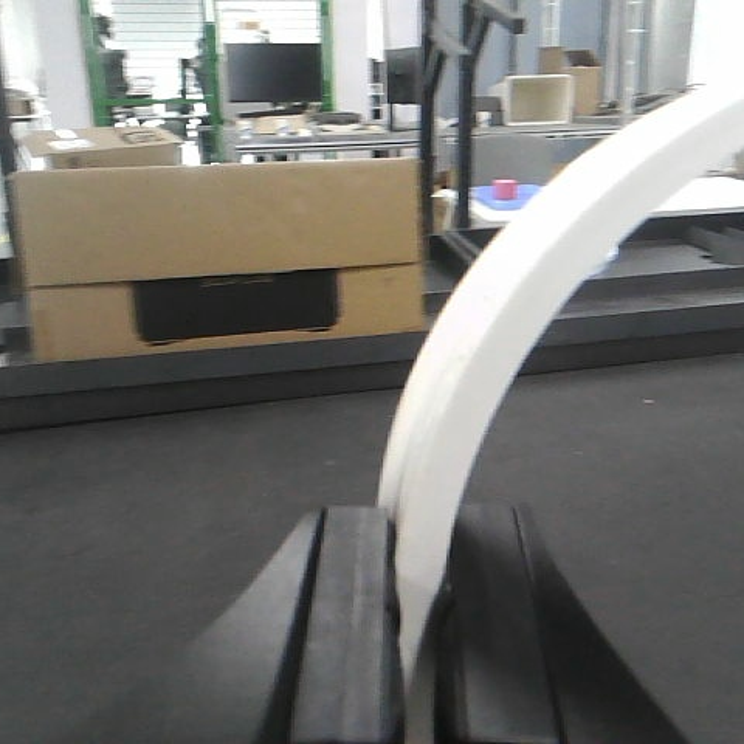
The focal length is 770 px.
Does the width of the cardboard box exceed 10 centimeters? Yes
Measure the cardboard box for me, longest side. I need it in centimeters. Number only. 43.5
The cardboard box to the white curved PVC pipe, how far (centimeters)? Number only. 79.6
